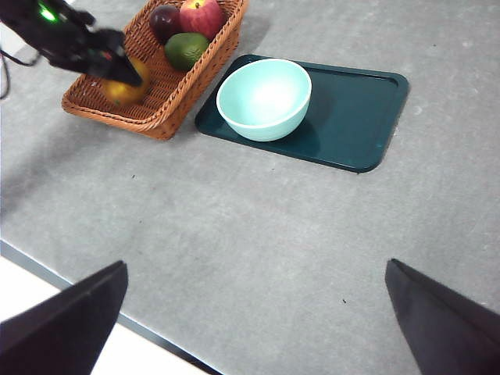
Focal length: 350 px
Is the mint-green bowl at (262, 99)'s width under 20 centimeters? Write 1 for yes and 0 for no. 1
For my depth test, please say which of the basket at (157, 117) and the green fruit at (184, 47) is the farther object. The green fruit
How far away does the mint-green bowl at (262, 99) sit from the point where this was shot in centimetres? 49.0 centimeters
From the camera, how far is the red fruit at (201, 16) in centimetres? 53.6 centimeters
